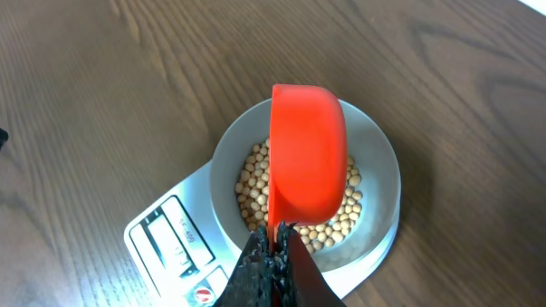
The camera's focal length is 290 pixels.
distance from camera to the bowl at [382, 161], in inches? No need to be exact. Just the number. -> 8
Depth reading at the spot at [166, 15], in inches? No need to be exact. Just the number. -> 14
is the spot at [47, 207] further away than 20 in from cam
Answer yes or no. -> No
